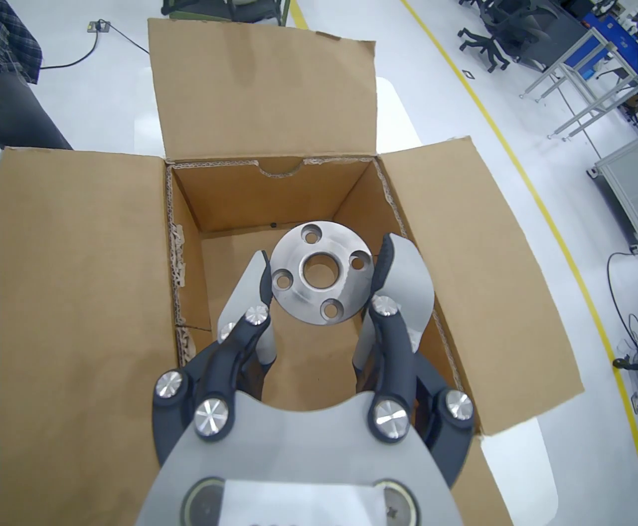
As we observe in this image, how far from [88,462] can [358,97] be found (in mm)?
394

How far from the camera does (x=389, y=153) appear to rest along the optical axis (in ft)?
0.910

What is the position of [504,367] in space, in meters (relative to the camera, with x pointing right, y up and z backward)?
(0.189, -0.103, -0.213)

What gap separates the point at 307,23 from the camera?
1698mm

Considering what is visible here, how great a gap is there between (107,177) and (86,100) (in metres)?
1.440

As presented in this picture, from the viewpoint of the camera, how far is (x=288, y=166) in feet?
0.880

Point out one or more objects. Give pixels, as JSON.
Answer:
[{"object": "metal ring", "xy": [300, 297]}]

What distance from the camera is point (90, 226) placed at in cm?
17.8

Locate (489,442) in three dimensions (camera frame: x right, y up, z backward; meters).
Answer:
(0.297, -0.295, -0.354)

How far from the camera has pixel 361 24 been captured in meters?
1.893

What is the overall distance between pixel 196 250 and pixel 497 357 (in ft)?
1.138

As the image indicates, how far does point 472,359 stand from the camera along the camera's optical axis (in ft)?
0.705

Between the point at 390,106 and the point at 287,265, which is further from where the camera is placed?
the point at 390,106

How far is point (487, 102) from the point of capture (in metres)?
2.000

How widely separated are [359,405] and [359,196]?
29.8 centimetres

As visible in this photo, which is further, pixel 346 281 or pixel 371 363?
pixel 346 281

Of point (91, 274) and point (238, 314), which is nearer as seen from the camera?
point (238, 314)

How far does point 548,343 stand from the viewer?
0.717 feet
